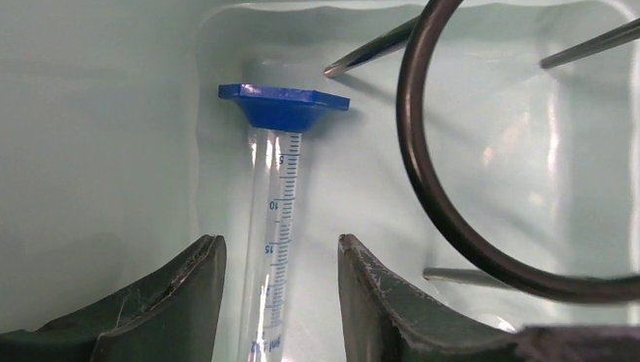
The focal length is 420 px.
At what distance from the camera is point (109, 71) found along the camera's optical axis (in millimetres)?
111

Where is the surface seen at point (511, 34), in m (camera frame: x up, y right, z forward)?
(0.072, 0.094, 0.209)

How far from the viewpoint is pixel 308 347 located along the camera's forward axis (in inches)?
8.65

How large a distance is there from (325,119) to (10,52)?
0.150 meters

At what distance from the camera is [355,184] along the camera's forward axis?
0.708 ft

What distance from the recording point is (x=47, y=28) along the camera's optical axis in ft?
0.287

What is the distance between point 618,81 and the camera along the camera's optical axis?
17.9cm

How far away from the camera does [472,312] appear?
0.216 meters

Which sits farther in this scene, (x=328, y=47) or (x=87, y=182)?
(x=328, y=47)

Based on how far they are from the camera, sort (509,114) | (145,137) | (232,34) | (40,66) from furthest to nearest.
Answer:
(509,114) > (232,34) > (145,137) > (40,66)

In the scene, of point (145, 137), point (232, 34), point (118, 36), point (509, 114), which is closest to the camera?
point (118, 36)

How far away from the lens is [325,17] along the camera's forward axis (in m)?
0.207

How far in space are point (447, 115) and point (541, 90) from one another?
46mm

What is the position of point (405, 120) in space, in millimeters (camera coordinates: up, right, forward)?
(13, 17, 88)

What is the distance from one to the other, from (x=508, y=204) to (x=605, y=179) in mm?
42

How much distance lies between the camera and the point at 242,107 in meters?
0.175

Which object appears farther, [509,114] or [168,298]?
[509,114]

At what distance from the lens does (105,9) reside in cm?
10.7

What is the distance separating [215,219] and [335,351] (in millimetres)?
92

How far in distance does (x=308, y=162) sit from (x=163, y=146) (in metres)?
0.085

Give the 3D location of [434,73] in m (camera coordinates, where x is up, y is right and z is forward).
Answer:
(0.054, 0.057, 0.212)

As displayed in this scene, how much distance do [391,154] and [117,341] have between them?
0.172m

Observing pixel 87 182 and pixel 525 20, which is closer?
pixel 87 182
